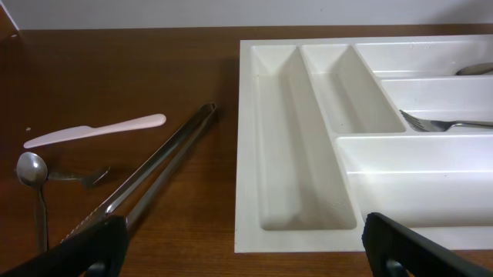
> How much reach is still needed along the approach axis to get level with the fork at [425, 125]? Tell me briefly.
About 9.0 inches, forward only.
> How far is the metal spoon at [31, 165] from the end effector fingertips? Answer in a sentence.
Distance is 11.3 inches.
> In this picture, the fork at [425, 125] is left of the gripper or right? Tell me briefly.
Looks like right.
